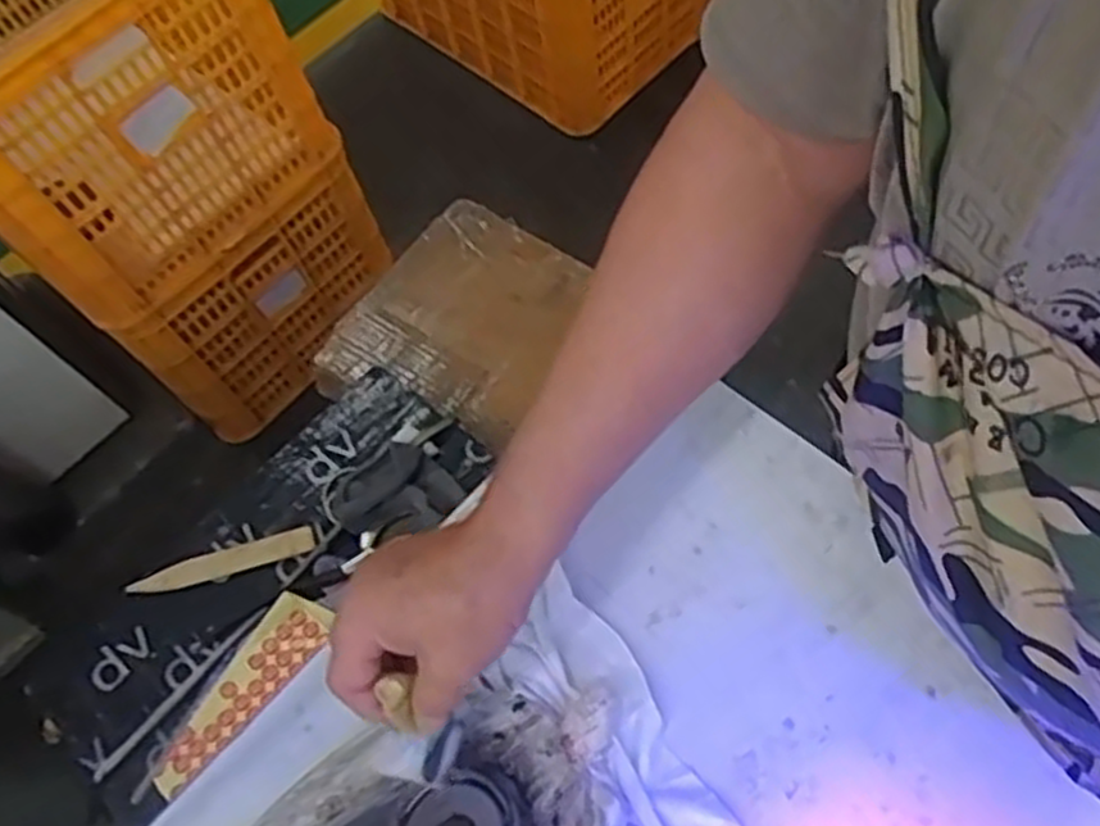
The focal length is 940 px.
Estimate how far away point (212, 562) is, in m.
0.760
